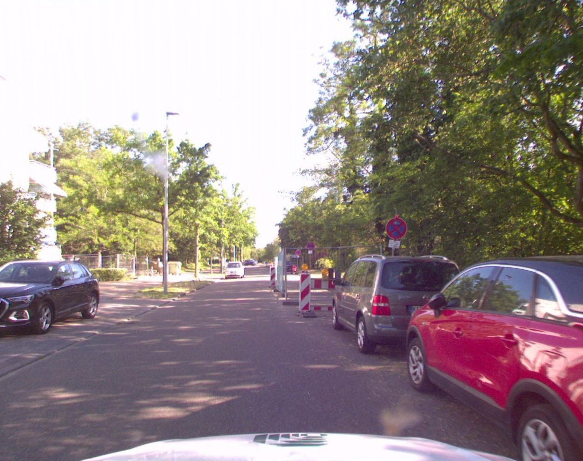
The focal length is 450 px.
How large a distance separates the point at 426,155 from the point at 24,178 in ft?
120

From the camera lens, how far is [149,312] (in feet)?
47.2

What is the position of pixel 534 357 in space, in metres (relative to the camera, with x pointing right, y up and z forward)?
(1.56, -0.81, 2.89)

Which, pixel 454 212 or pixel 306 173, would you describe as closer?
pixel 454 212

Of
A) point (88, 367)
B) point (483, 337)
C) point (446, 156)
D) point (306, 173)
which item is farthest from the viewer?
point (306, 173)

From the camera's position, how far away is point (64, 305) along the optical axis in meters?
10.7

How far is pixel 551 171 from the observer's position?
11.5 m

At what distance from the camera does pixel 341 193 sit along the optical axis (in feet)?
81.7

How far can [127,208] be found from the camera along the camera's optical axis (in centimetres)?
2409

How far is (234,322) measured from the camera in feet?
37.6

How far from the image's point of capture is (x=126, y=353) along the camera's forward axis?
7.82 m

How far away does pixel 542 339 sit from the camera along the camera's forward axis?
9.47 ft

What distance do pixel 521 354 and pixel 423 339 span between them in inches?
81.2

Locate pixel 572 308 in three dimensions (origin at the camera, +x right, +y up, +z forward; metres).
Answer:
(1.73, -0.48, 2.80)

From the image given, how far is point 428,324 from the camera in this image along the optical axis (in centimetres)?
492

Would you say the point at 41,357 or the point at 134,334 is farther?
the point at 134,334

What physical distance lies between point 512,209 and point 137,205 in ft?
57.9

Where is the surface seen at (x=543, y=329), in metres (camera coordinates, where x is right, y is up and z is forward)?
(1.65, -0.64, 2.96)

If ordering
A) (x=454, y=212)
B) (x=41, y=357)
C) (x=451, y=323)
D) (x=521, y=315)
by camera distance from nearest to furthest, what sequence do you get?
(x=521, y=315)
(x=451, y=323)
(x=41, y=357)
(x=454, y=212)

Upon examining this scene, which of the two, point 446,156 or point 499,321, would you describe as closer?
point 499,321

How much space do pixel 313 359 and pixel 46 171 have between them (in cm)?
4159

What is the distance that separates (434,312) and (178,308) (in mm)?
12109

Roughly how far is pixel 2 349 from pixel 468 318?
8.02m
